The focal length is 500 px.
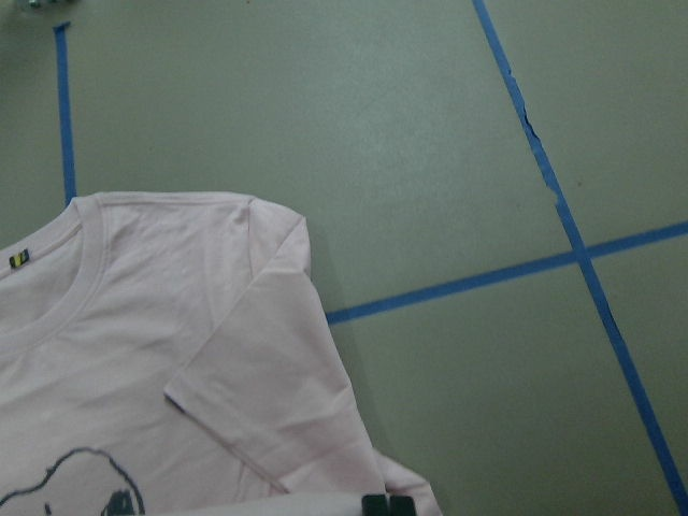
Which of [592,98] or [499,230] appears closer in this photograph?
[499,230]

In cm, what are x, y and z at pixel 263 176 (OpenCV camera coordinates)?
(-7.0, -6.8, 42.7)

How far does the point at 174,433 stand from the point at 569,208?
0.353 m

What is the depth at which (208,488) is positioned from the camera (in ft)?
1.148

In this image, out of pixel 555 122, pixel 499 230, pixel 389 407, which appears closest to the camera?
pixel 389 407

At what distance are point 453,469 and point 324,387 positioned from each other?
0.349 ft

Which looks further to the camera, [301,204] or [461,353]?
[301,204]

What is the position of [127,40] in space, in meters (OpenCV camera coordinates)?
(-0.211, -0.209, 0.481)

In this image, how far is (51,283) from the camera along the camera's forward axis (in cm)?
40.4

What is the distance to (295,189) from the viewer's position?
0.422m

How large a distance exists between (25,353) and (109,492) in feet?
0.420

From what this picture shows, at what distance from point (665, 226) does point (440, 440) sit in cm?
24.8

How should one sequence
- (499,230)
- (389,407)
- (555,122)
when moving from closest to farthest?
(389,407)
(499,230)
(555,122)

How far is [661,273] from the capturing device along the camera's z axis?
0.384 metres

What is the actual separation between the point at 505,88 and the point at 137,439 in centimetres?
41.7

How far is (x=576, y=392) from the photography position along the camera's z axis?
0.359 meters

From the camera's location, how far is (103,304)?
0.397 metres

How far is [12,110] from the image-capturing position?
0.461m

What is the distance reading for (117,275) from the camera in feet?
1.329

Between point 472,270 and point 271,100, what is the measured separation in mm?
234

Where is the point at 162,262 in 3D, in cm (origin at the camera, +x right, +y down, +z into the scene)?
(-14.9, 0.5, 40.6)

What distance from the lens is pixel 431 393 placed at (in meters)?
0.364

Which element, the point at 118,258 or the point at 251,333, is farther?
the point at 118,258
